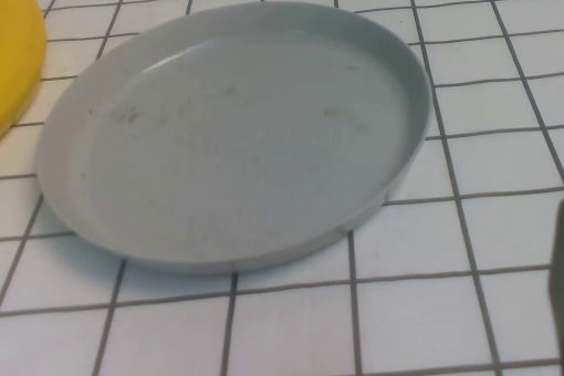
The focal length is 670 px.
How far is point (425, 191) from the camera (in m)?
0.298
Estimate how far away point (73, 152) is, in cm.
33.0
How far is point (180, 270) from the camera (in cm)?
26.6
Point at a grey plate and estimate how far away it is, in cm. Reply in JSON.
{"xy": [233, 133], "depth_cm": 33.6}
